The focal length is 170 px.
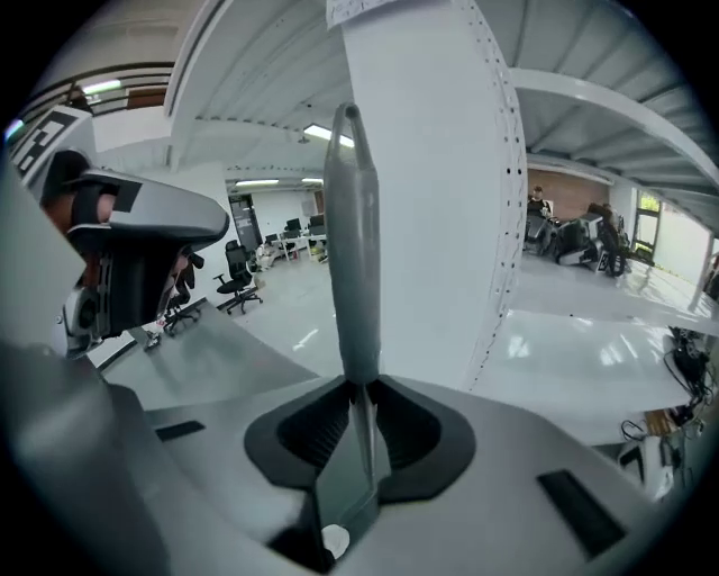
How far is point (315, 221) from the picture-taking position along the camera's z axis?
4.074 meters

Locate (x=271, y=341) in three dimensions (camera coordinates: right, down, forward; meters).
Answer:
(-1.070, 0.567, 1.748)

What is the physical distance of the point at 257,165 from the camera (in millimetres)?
3033

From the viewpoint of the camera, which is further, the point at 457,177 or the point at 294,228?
the point at 294,228

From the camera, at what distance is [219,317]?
1679 millimetres

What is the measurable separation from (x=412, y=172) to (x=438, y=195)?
5.3cm

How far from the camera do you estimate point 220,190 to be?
230.1cm

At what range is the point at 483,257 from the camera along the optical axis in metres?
0.237

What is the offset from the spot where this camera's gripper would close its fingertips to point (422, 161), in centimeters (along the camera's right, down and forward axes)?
(9.3, -24.9, 10.6)

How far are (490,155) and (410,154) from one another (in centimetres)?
11.7

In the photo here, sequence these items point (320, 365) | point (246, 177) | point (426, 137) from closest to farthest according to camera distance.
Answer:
point (426, 137)
point (320, 365)
point (246, 177)

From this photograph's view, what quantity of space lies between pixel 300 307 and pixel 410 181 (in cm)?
243.8

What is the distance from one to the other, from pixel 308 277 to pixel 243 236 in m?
3.078

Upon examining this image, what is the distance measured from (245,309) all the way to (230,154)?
2.899 meters

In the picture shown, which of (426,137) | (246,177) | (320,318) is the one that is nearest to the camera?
(426,137)

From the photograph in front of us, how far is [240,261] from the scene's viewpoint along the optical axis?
8.080 ft

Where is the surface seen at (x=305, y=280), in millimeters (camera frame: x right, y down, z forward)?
(-1254, -224, 3406)

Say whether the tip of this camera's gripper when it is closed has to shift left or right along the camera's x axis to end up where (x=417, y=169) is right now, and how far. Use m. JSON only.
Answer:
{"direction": "right", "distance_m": 0.086}

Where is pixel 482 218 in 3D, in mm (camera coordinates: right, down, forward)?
(175, -109, 214)

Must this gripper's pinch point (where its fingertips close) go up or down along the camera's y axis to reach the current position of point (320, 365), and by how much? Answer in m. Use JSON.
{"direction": "down", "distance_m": 0.613}

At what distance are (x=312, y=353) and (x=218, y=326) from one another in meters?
1.118

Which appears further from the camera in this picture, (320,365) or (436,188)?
(320,365)

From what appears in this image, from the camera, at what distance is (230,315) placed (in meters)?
2.307

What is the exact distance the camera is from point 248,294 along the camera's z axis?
9.317 ft

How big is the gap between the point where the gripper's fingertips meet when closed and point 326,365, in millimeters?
1514

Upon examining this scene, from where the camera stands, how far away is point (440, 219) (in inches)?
9.47

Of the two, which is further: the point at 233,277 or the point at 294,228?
the point at 294,228
